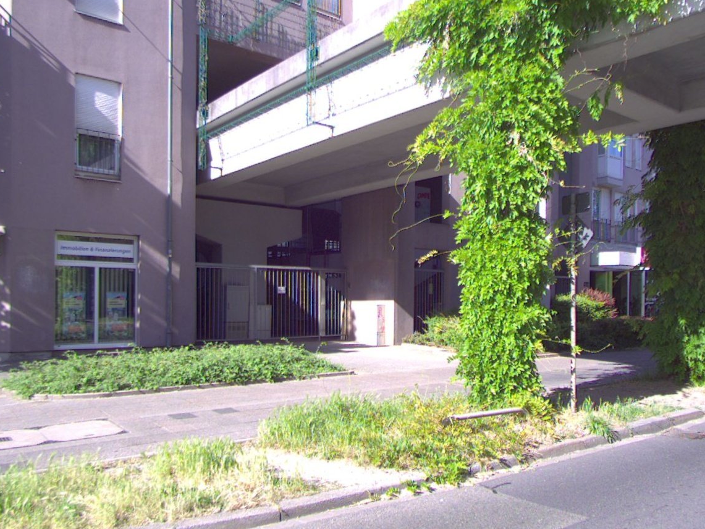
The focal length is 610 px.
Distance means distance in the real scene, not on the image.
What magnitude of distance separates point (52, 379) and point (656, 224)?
35.1 feet

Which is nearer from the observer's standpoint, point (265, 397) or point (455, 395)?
point (455, 395)

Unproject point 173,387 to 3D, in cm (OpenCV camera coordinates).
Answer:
(-269, 177, 910)

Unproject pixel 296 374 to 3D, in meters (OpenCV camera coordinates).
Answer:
(-0.96, 1.83, 10.49)

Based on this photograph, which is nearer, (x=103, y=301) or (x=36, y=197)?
(x=36, y=197)

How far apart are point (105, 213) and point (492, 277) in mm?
10247

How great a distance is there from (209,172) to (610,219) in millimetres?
20110

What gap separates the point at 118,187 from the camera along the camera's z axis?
1461 centimetres

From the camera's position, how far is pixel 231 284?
1827 centimetres

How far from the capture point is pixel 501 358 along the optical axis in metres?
7.65

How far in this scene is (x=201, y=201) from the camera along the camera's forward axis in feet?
59.5

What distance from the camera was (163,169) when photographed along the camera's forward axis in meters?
15.3

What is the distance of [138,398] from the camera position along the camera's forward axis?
824 cm

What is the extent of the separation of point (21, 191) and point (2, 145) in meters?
1.01

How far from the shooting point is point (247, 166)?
48.8 ft

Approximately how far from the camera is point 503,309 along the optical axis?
296 inches

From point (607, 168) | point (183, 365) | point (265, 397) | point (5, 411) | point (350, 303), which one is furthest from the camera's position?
point (607, 168)

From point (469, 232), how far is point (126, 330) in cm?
1075

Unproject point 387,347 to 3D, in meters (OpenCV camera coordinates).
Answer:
(0.90, 2.11, 16.05)

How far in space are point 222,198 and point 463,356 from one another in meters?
13.0

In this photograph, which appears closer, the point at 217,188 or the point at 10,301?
the point at 10,301

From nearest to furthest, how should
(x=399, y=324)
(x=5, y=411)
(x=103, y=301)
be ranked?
(x=5, y=411) → (x=103, y=301) → (x=399, y=324)

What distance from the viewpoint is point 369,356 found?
45.5 ft
